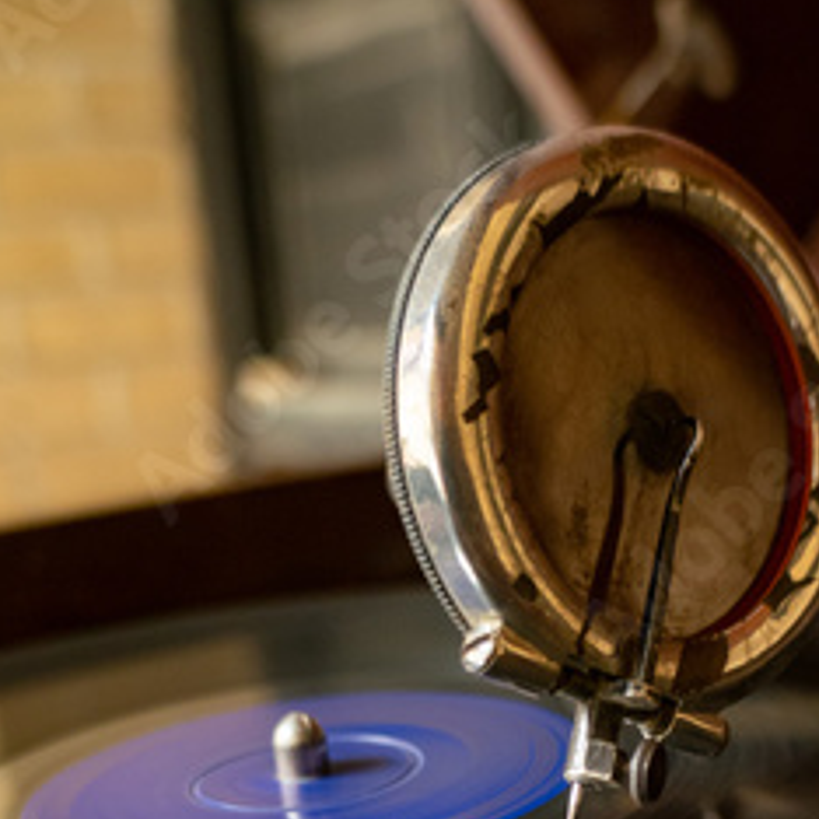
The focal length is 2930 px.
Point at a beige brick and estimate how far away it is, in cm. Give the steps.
Pixel: (113, 327)
Edges: (26, 334), (204, 323)
Size in pixels = √((204 − 26)² + (334 − 323)²) = 178 px
Physical size ≈ 19.0 cm
Distance = focal length × physical size ÷ size in pixels = 2930 × 19.0 ÷ 178 = 312.8 cm
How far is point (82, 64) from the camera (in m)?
3.047
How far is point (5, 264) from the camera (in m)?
3.056
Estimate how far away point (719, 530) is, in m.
1.226
